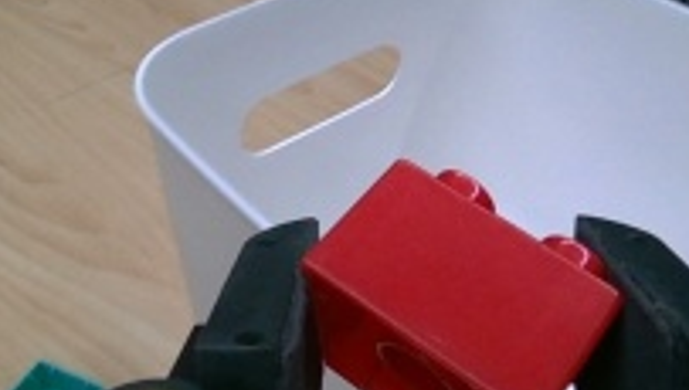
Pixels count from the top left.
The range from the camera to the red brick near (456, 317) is 8.4 centimetres.
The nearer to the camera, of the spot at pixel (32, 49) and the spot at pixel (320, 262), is the spot at pixel (320, 262).
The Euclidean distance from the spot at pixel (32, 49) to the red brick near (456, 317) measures 48.4 centimetres.
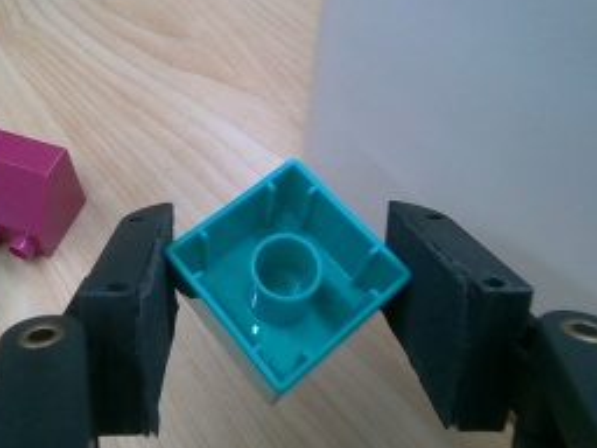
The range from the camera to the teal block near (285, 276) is 10.1 centimetres.
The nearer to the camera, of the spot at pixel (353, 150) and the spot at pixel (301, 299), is the spot at pixel (301, 299).
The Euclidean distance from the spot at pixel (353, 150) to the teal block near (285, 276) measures 7.1 centimetres.
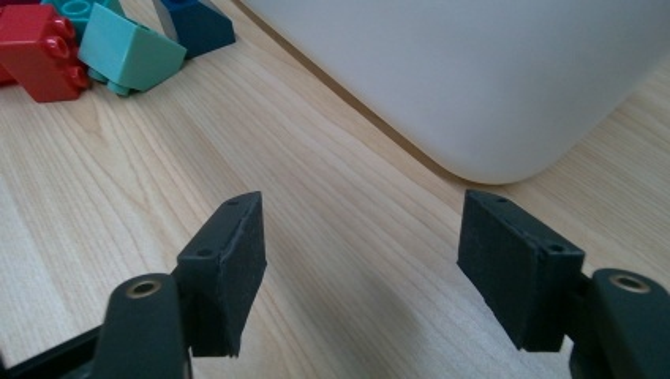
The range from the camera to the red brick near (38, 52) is 14.9 centimetres.
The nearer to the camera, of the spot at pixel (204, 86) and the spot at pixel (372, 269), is the spot at pixel (372, 269).
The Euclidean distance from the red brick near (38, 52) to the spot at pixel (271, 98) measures 10.1 centimetres.
